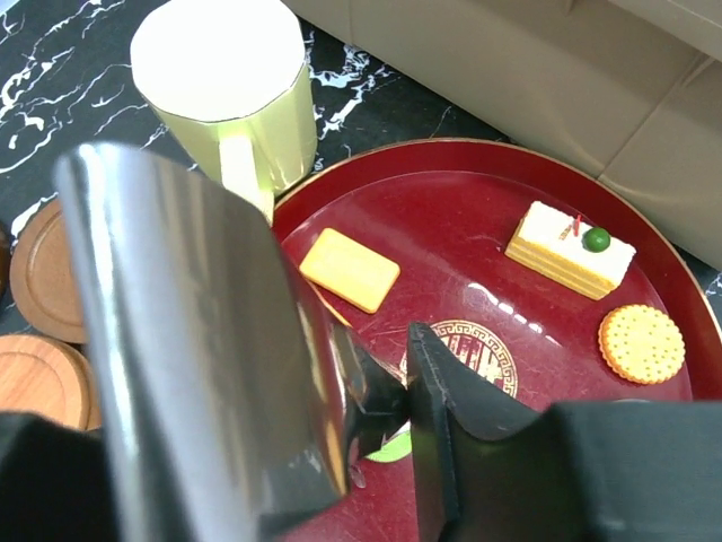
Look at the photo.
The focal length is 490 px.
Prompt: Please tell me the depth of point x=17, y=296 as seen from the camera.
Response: about 306 mm

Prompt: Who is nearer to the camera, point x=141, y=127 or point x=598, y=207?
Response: point x=598, y=207

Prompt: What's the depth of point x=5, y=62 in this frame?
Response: about 381 mm

